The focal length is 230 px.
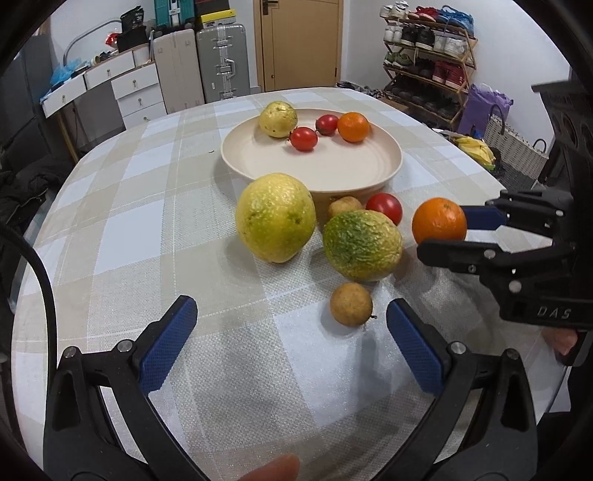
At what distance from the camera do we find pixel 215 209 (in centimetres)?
19.7

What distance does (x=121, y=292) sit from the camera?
138 millimetres

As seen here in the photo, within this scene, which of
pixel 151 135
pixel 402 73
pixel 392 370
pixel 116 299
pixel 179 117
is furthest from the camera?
pixel 402 73

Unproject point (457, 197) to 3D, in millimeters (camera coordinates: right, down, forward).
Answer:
(193, -41, 211)

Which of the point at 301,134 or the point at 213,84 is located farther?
the point at 213,84

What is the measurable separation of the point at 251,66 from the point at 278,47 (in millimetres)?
332

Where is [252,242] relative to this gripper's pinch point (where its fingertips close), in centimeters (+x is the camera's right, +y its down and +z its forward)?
(-2.3, -2.8, 0.4)

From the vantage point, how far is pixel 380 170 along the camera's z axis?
22.8 centimetres

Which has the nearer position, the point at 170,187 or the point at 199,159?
the point at 170,187

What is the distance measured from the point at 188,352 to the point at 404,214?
0.205 meters

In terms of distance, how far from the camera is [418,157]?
265 millimetres

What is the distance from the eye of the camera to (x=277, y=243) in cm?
13.2

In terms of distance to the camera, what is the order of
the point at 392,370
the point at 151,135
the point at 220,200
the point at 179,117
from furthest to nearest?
the point at 179,117, the point at 151,135, the point at 220,200, the point at 392,370

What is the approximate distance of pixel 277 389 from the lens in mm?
104

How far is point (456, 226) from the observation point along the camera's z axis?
11.6 centimetres

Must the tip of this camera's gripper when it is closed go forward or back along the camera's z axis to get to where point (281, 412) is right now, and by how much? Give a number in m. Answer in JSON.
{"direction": "back", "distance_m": 0.036}

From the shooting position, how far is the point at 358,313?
0.372 feet

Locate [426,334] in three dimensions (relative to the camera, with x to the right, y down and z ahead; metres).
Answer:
(0.054, 0.041, 0.072)

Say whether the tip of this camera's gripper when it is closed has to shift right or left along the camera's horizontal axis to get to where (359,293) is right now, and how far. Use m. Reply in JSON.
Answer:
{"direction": "right", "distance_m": 0.038}

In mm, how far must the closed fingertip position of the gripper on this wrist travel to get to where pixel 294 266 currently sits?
30

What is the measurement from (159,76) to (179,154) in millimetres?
1477

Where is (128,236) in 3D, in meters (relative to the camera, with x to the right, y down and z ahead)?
(-0.155, 0.004, 0.177)

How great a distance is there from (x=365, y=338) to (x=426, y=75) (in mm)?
1657

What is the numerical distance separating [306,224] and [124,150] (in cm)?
37.9

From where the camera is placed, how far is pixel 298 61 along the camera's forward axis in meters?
1.840

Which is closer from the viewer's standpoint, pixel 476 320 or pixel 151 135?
pixel 476 320

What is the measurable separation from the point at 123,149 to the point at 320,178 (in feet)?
1.173
